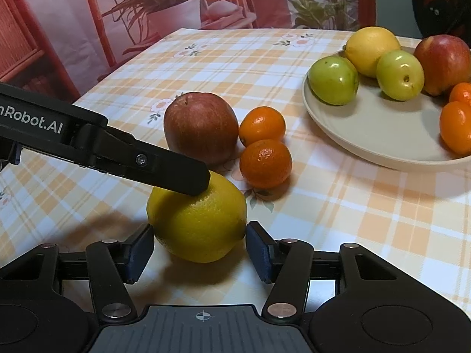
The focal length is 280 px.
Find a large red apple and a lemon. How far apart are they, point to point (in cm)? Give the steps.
Large red apple: at (198, 122), depth ~ 20.8 cm
Lemon: at (198, 229), depth ~ 13.2 cm
Gap in the image plane ~ 6.2 cm
Depth gap = 20.8 - 13.2 = 7.6 cm
Straight-line distance = sqrt(gap in the image plane**2 + depth gap**2) = sqrt(6.2**2 + 7.6**2) = 9.8 cm
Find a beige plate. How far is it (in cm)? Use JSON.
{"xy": [391, 134], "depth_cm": 19.0}
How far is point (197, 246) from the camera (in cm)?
13.4
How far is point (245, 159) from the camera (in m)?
0.195
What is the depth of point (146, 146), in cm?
12.3
